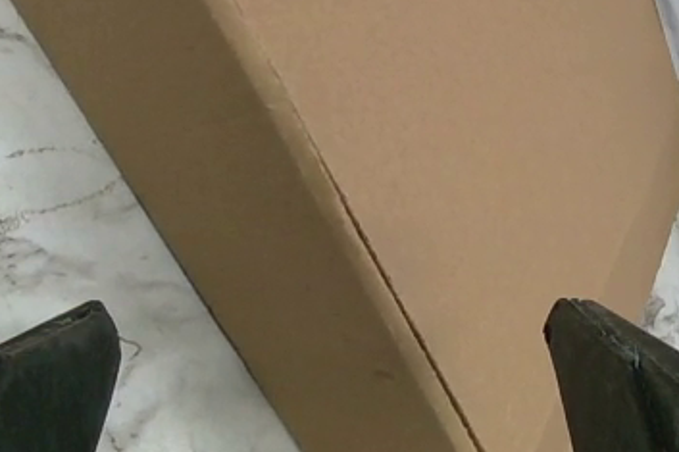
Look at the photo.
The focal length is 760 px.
Approach-axis distance from fingertips to the brown cardboard box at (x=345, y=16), please. A rough figure will do.
Answer: About 0.07 meters, forward only.
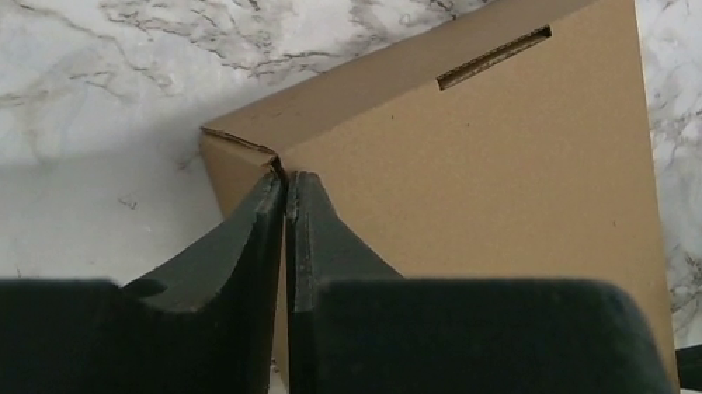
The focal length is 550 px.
Approach-axis distance from fingertips to the brown cardboard box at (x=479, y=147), please. A rough figure will do.
Answer: About 0.03 meters, forward only.
